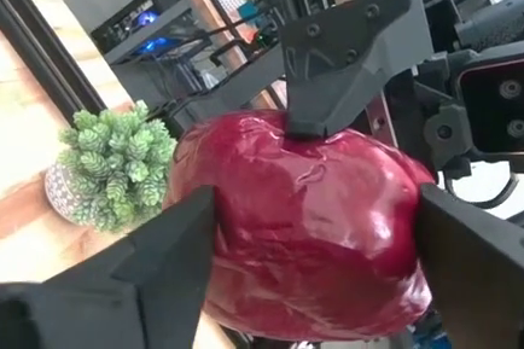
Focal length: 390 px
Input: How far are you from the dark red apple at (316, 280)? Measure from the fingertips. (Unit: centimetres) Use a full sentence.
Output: The gap between the jaw tips and the dark red apple at (316, 280) is about 2.3 centimetres.
